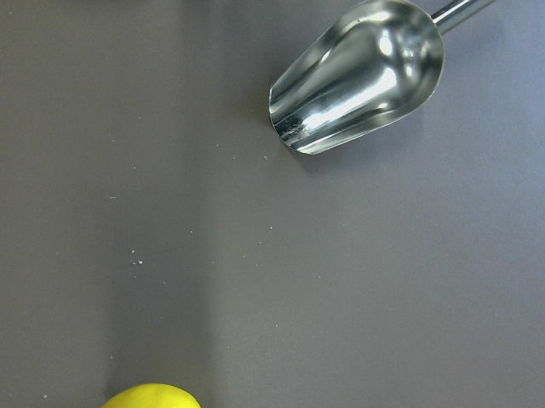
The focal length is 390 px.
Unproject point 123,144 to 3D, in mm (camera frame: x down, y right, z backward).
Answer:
(-52, -133, -347)

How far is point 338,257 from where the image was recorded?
353 millimetres

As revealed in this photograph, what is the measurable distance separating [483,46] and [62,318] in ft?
1.477

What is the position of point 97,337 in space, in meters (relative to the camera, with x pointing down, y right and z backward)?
(0.119, -0.154, -0.344)

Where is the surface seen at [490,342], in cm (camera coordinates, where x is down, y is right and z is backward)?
(12.8, 19.7, -35.7)

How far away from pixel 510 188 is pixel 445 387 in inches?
7.50

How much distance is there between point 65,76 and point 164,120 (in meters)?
0.095

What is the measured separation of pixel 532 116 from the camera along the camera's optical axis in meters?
0.362

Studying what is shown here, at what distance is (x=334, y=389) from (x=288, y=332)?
66 mm

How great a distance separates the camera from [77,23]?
1.140 feet

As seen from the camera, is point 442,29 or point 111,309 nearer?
point 442,29

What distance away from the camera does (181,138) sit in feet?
1.146

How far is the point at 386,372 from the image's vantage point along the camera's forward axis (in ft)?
1.159

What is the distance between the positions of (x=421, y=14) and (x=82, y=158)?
0.311 m

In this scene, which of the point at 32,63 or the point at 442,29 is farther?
the point at 32,63

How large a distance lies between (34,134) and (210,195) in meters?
0.163

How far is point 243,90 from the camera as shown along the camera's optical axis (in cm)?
35.2

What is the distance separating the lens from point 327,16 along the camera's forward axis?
1.171 feet

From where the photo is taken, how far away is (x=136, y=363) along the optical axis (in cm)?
34.5

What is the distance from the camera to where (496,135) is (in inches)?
14.19
